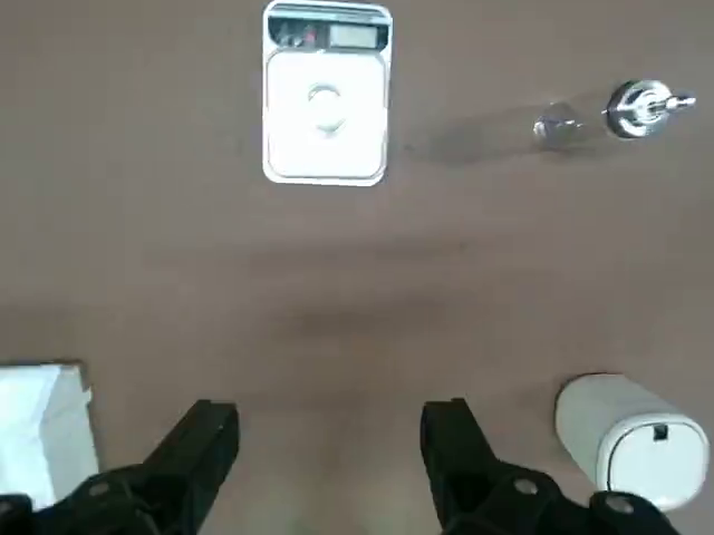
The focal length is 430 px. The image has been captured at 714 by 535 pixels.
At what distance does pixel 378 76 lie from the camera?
1.644 feet

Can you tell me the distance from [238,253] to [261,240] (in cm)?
3.6

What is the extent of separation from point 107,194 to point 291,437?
0.42 meters

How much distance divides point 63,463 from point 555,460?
0.70 meters

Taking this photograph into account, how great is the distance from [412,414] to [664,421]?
1.028 ft

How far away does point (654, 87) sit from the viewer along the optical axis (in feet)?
1.28

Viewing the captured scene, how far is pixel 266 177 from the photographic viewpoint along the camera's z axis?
54.9 cm

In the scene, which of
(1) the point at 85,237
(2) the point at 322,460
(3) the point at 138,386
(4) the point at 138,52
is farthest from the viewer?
(2) the point at 322,460

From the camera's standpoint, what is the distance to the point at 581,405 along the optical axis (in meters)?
0.59

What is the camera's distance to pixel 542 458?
2.196 feet

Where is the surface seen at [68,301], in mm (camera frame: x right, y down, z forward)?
(-390, 39, 571)

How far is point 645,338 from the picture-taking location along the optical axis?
0.63 meters

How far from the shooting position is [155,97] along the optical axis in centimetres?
52.0

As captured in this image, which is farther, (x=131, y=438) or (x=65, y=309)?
(x=131, y=438)

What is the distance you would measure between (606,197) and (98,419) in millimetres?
774

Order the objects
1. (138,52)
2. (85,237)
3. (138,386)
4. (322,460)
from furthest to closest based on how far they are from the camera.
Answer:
(322,460), (138,386), (85,237), (138,52)

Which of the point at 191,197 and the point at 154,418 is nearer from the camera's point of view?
the point at 191,197

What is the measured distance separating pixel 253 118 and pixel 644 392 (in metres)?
0.62

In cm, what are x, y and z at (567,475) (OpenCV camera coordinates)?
(32.8, 32.3, 67.9)

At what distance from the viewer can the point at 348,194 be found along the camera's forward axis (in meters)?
0.56

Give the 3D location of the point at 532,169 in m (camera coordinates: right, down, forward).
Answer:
(0.226, -0.135, 0.565)

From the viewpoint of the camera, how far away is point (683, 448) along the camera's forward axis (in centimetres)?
51.5

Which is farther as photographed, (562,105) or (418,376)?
(418,376)
